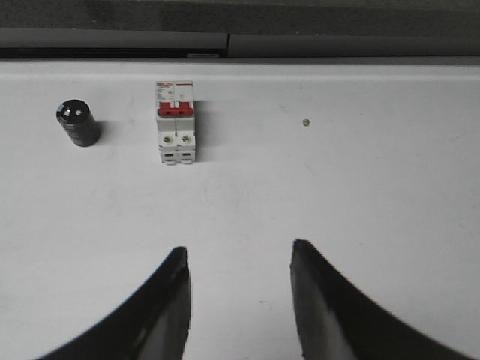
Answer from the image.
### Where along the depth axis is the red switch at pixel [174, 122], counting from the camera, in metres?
About 0.345 m

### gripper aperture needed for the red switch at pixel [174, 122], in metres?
About 0.035 m

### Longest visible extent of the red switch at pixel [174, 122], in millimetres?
About 84 mm

